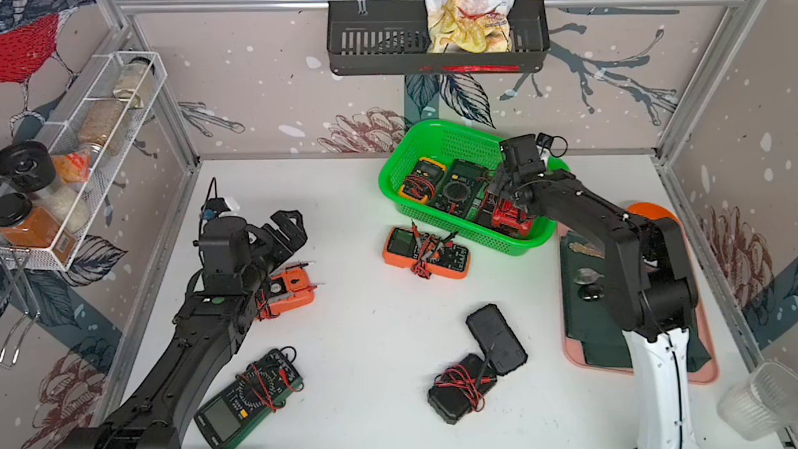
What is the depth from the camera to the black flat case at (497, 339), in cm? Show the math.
Opposite edges: (480, 310), (514, 368)
Physical size ~ 11.4 cm
Apparent size = sqrt((514 - 480)**2 + (368 - 310)**2) = 67 px
Focal length ~ 500 px
Depth = focal length * physical size / apparent size = 500 * 11.4 / 67 = 85.1 cm
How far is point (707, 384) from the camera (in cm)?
86.9
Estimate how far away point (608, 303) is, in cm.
63.9
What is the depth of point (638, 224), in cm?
63.6
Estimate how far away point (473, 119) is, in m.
1.23
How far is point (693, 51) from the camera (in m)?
1.10
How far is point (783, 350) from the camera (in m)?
0.90
